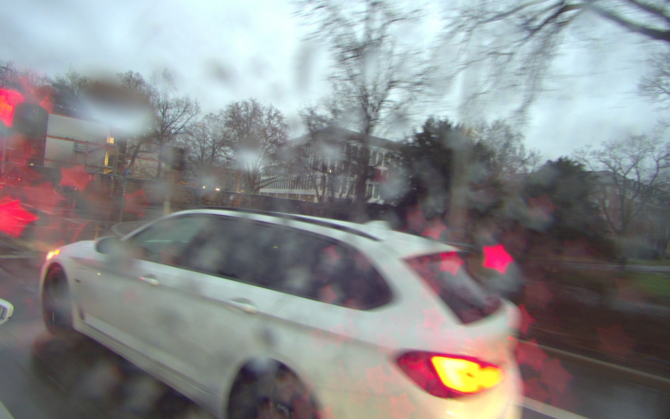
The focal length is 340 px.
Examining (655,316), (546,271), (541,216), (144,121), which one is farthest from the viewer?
(144,121)

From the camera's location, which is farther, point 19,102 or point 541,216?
point 19,102

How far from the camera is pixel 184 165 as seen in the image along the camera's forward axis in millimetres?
11689

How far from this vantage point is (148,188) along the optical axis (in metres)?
32.3

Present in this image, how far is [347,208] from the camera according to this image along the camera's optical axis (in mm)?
24055

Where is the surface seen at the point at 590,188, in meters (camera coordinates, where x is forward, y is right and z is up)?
(34.77, 25.70, 3.01)

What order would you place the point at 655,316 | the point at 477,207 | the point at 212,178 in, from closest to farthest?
the point at 655,316 < the point at 477,207 < the point at 212,178

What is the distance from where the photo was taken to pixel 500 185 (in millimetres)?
24014

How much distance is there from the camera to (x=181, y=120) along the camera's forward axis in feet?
176

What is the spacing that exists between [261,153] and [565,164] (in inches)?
1968

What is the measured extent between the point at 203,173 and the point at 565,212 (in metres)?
63.0

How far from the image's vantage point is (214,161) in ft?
195

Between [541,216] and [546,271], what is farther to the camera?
[541,216]

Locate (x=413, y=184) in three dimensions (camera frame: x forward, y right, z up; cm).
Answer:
(2640, 588, 251)

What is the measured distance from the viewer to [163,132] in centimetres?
3278

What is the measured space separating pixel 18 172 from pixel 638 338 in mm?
42014

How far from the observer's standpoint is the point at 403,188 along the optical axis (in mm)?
25955

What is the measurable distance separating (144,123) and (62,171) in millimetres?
14715

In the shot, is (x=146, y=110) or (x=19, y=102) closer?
(x=146, y=110)

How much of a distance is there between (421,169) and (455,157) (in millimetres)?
2864

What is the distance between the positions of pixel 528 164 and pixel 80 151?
5185cm

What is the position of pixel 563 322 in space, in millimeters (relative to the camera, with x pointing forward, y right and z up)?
(6265, 4128, -1812)

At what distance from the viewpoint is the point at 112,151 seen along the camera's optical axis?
49.8 metres
